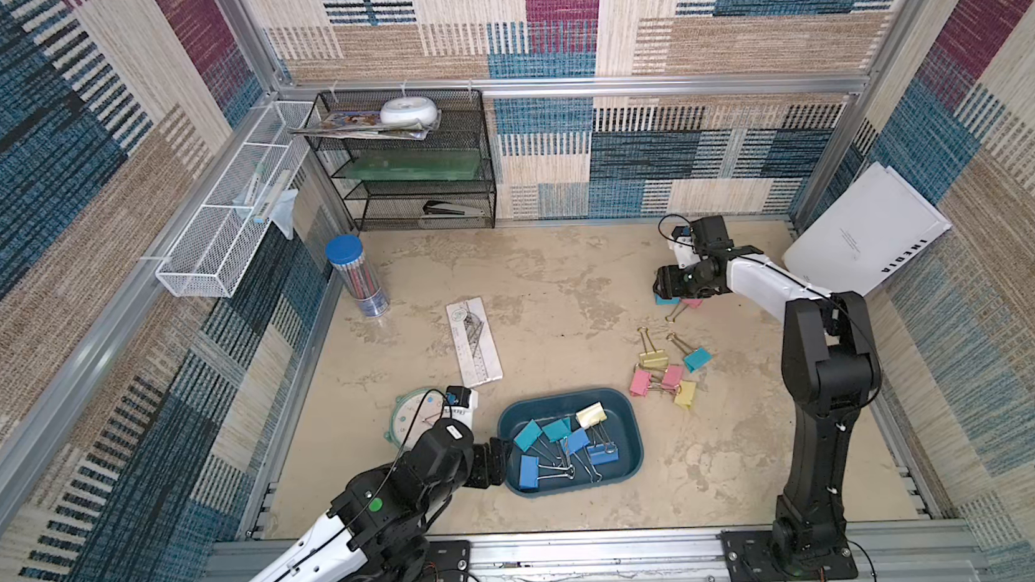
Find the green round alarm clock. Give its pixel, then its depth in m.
(412, 410), 0.892 m
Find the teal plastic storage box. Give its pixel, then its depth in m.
(557, 441), 0.855 m
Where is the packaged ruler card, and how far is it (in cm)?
(480, 363), 97.2 cm
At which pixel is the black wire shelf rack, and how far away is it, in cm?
(393, 156), 106.6 cm
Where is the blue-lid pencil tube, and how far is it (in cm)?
(346, 253), 91.5 cm
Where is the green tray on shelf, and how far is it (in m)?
(450, 163), 1.079 m
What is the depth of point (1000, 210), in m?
0.702
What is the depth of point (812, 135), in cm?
108.3
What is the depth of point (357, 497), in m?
0.555
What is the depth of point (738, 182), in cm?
119.3
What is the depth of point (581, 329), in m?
1.028
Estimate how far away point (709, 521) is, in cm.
79.4
